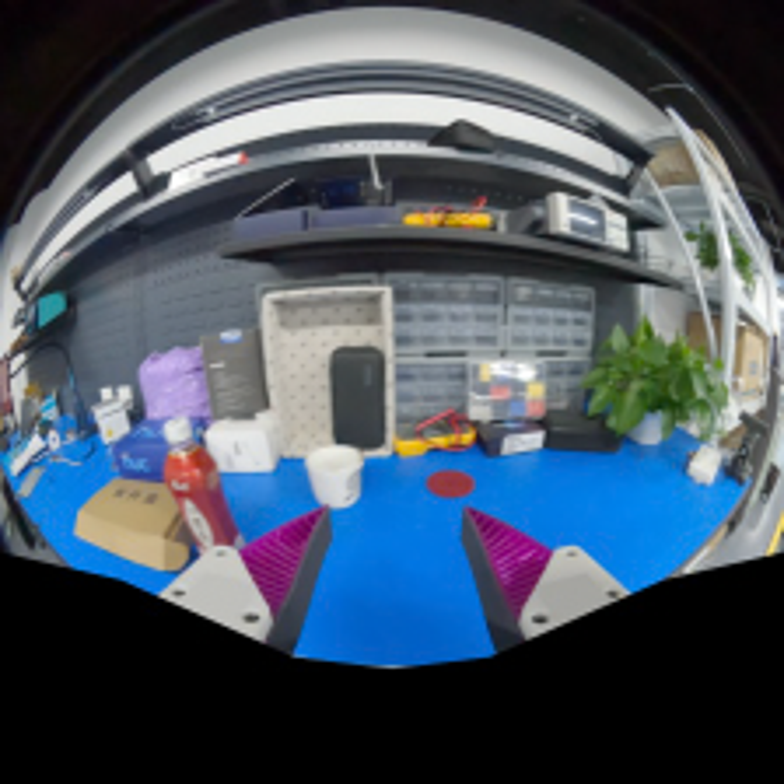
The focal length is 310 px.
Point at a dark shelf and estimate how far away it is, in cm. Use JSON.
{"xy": [439, 239], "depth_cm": 50.7}
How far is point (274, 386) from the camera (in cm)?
59.8
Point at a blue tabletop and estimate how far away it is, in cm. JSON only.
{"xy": [421, 561], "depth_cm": 36.3}
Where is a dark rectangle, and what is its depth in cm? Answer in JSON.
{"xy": [358, 393], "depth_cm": 61.1}
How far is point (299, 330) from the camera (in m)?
0.642
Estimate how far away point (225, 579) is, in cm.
7.2
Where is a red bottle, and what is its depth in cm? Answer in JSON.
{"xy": [190, 484], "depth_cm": 25.8}
